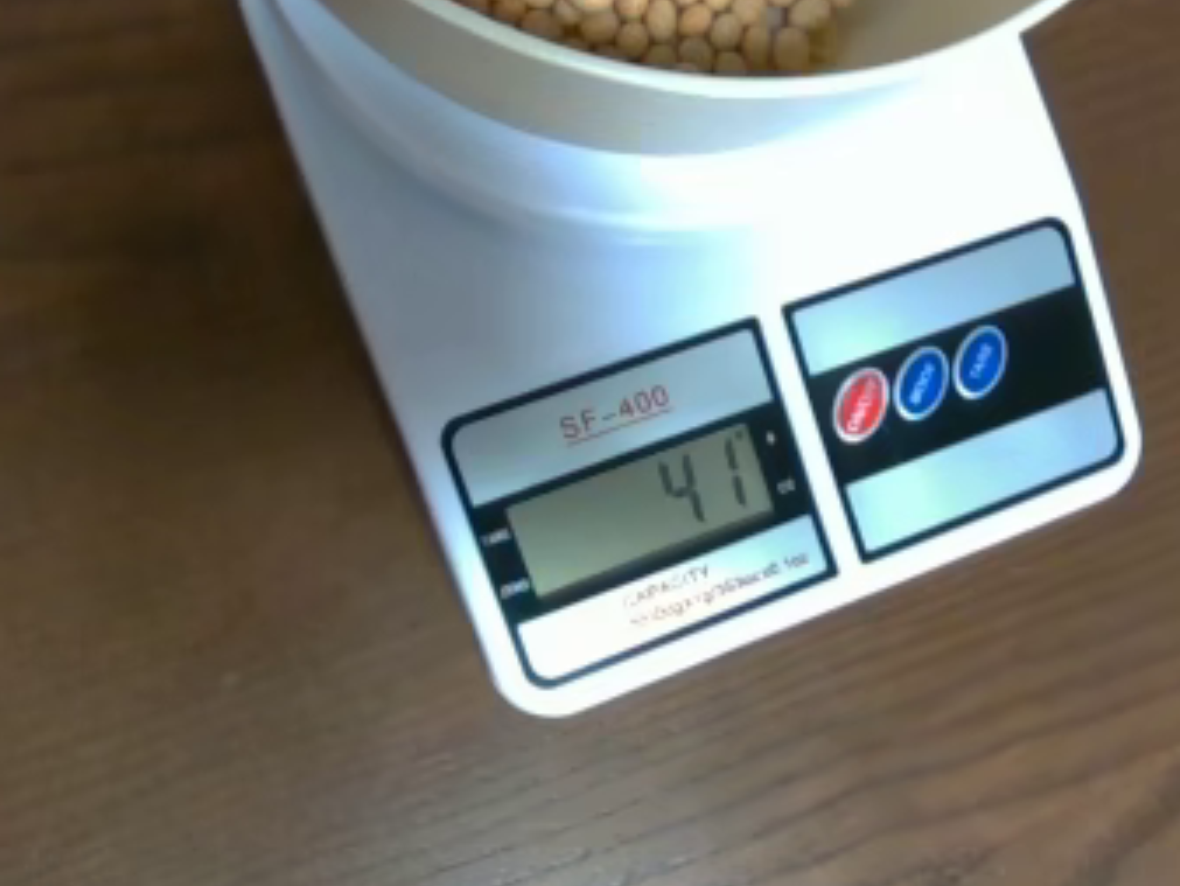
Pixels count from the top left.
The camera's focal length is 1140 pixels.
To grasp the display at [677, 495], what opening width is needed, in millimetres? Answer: 19 millimetres.
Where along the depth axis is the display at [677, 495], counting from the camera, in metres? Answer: 0.227 metres.
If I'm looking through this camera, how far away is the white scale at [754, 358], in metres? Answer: 0.228 metres.
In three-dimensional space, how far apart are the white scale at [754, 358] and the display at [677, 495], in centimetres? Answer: 3.2 centimetres.
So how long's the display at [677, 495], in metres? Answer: 0.050 metres.
